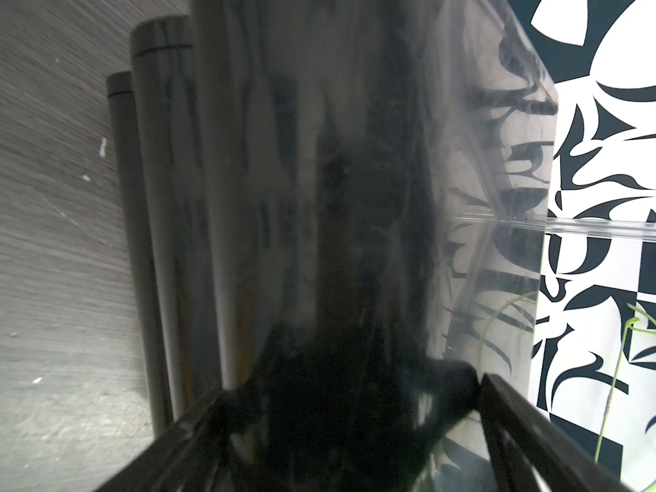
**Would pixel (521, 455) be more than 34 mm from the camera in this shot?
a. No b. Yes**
b

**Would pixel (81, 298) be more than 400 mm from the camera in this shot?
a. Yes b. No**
b

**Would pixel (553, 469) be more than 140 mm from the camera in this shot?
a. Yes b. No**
b

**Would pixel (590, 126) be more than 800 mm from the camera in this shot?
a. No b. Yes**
a

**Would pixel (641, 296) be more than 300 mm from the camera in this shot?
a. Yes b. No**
a

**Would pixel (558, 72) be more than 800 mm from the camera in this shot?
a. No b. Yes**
a

